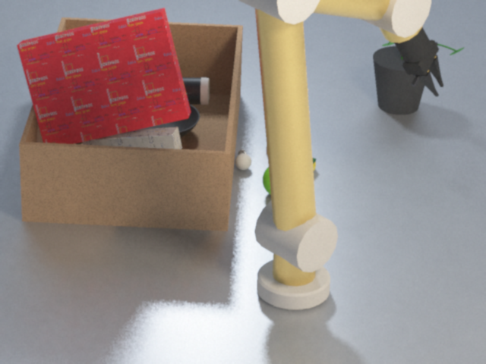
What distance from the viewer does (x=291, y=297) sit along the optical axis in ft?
9.855

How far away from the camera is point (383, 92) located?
3698 millimetres

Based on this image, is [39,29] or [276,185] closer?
[276,185]

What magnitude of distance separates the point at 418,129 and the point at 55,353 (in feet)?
3.691

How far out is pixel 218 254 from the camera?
3179 mm

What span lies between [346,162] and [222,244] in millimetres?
427

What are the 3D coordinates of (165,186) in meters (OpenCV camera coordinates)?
(-0.149, 0.009, 3.212)

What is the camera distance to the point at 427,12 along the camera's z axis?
2.980 metres

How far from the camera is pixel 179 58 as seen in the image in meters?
3.729

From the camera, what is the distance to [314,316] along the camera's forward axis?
3004mm

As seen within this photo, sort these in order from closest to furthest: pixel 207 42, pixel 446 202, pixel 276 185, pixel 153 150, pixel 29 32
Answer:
pixel 276 185, pixel 153 150, pixel 446 202, pixel 207 42, pixel 29 32

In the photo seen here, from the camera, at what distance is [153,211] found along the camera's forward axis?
3239 mm

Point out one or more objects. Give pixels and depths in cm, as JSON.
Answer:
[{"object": "bulb", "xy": [243, 160], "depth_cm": 345.1}]

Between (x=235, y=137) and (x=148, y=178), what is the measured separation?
1.059 ft

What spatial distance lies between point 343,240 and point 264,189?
0.805ft

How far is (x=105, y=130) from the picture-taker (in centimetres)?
329.5

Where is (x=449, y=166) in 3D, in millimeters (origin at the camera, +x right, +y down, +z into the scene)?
(431, -33, 3512)

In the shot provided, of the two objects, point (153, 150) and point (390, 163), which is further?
point (390, 163)
